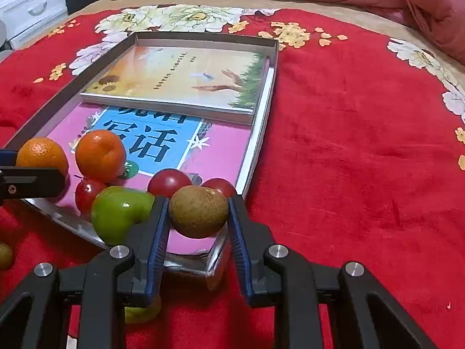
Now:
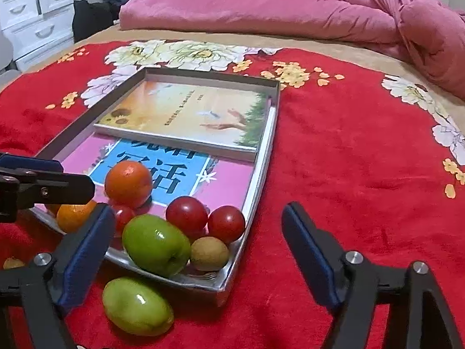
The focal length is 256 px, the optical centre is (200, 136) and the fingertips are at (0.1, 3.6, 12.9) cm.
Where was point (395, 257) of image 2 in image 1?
[405, 235]
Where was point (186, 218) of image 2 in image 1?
[170, 192]
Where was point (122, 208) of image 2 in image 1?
[92, 184]
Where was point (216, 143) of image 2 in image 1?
[210, 105]
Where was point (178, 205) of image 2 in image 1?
[162, 178]
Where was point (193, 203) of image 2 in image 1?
[178, 175]
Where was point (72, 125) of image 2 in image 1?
[56, 97]
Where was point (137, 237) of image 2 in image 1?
[107, 216]
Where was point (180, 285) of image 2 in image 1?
[165, 268]
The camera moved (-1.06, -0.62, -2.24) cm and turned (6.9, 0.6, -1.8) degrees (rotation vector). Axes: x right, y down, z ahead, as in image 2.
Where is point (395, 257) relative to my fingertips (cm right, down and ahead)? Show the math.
Same point in image 1: (405, 235)
Lens distortion: too large to triangulate
Depth by eye ≈ 14.7 cm
Right of the camera ≈ 16.1 cm
Down from the camera ≈ 9.9 cm
From the fingertips = (right, down, depth) - fingertips = (16.1, 9.9, 14.7) - (0.1, 3.6, 12.9) = (16.0, 6.3, 1.8) cm
Would closing now pinch that exact spot? no
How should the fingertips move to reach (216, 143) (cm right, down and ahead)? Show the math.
Same point in image 1: (210, 105)
Lens distortion: small
Corrected for the turn = (210, 105) rotated by (-6.9, -0.6, 1.8) degrees = (208, 136)
Shift in x = 208 - 216 = -8 px, too small to triangulate
Depth by eye ≈ 26.8 cm
Right of the camera = (x - centre x) × depth / focal length = (216 - 200) × 26.8 / 256 = 1.7 cm
Down from the camera = (y - centre y) × depth / focal length = (143 - 136) × 26.8 / 256 = 0.7 cm
From the fingertips = (right, down, depth) - fingertips = (1.7, 0.7, 26.8) - (0.1, 3.6, 12.9) = (1.6, -2.9, 13.9) cm
Would closing now pinch that exact spot? no
